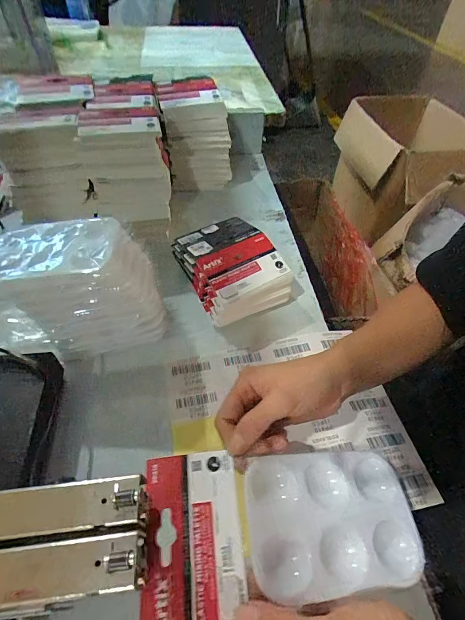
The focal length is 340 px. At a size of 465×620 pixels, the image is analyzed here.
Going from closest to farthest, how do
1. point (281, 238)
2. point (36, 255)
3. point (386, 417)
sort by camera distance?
point (36, 255)
point (386, 417)
point (281, 238)

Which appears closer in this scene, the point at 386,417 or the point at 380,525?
the point at 380,525

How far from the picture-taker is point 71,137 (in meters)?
0.433

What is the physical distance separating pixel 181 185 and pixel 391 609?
1.925ft

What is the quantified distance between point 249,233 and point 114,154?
20.2 centimetres

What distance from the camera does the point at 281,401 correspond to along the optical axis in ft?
0.843

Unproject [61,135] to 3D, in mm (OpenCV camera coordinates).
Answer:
(-217, -221, 432)

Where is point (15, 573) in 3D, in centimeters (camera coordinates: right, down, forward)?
(-11.2, 13.7, 17.7)

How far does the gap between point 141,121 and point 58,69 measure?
0.694 m

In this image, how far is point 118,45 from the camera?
2.862 feet

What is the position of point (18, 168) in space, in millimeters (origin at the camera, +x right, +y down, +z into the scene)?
(-278, -184, 444)

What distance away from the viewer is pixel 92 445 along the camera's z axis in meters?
0.323

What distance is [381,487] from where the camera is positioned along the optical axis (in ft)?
0.860

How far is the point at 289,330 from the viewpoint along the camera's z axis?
425mm

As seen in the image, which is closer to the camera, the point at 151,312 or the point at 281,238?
the point at 151,312

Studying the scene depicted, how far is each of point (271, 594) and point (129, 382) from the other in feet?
0.768

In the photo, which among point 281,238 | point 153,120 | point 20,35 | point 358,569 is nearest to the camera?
point 358,569

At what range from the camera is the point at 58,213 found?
0.495 m

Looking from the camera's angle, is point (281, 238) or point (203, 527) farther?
point (281, 238)

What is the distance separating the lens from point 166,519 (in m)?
0.231

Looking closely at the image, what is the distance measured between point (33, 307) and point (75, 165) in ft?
0.712

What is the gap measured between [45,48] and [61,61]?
0.176ft

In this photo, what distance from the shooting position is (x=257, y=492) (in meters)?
0.243
